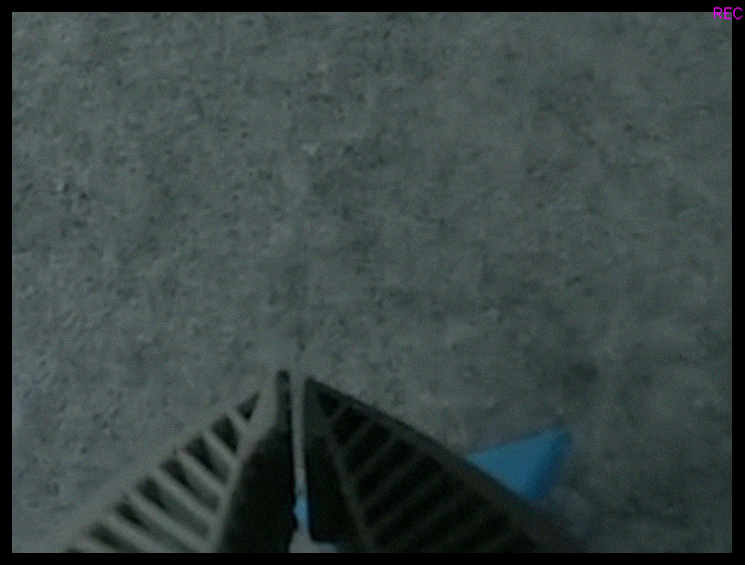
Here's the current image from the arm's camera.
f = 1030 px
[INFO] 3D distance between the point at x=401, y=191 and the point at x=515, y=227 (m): 0.02
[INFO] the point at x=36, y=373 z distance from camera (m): 0.20
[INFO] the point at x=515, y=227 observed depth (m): 0.18
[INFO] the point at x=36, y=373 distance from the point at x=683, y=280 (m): 0.12
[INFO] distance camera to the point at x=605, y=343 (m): 0.17
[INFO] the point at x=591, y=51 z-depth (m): 0.19
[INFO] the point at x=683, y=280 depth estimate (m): 0.17
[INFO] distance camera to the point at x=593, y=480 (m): 0.17
